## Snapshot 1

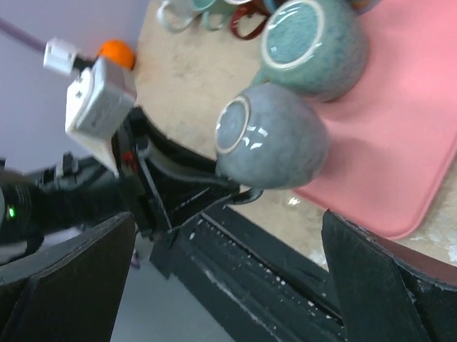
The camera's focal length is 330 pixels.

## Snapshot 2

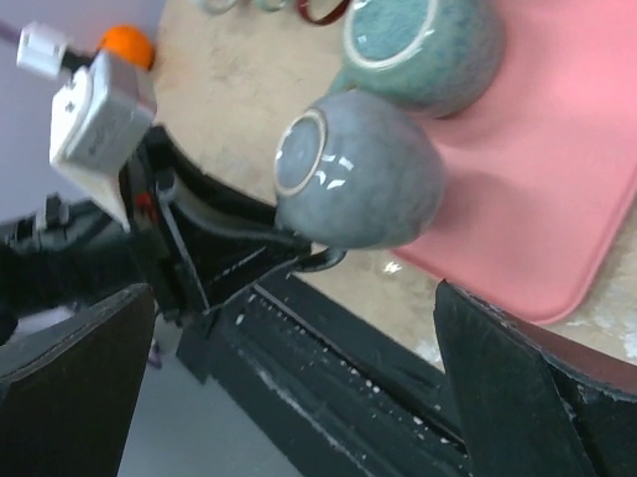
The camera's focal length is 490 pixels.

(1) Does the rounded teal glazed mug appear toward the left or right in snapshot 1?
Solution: right
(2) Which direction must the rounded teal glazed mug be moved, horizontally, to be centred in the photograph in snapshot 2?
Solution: left
